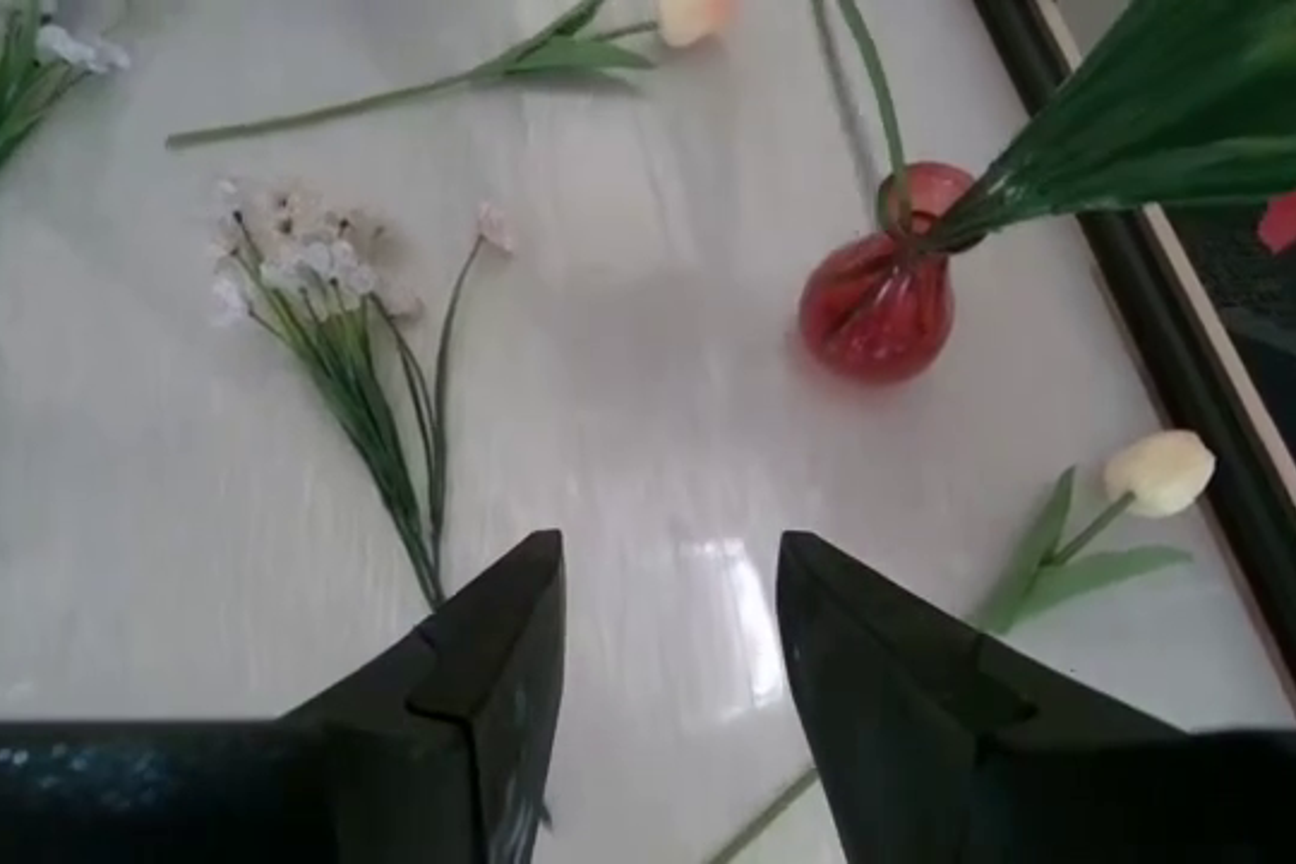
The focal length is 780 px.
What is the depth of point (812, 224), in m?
0.410
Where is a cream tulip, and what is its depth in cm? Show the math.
Position in the image: (1155, 471)
Edge pixels: (1142, 439), (1178, 510)
Size in the image = sqrt((1178 - 1142)**2 + (510 - 439)**2) = 80 px
Real size ~ 3.3 cm
Distance = focal length * real size / size in the image = 780 * 3.3 / 80 = 32.2 cm
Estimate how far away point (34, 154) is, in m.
0.447
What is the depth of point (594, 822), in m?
0.310
